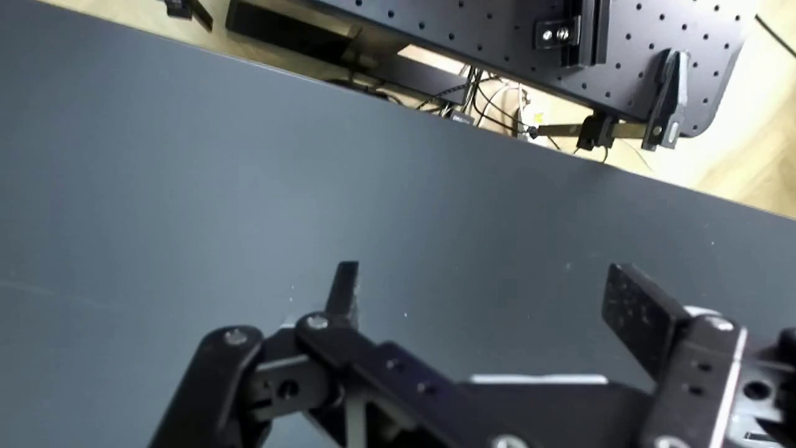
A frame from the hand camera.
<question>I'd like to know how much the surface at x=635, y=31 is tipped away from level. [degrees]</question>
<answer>3</answer>
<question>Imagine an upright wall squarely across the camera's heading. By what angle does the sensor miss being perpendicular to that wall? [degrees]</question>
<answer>16</answer>
